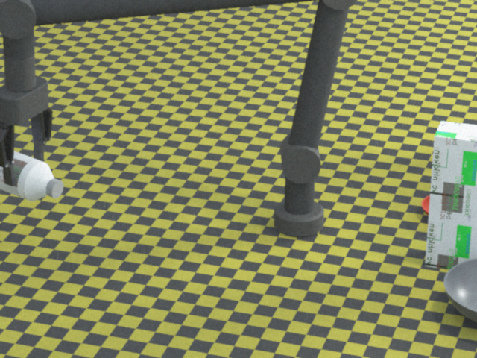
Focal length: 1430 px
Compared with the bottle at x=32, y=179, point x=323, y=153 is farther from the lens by 1.1 feet.
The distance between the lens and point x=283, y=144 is 7.7 feet.
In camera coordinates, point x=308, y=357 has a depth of 6.7 feet.
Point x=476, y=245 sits 7.3 feet from the camera.
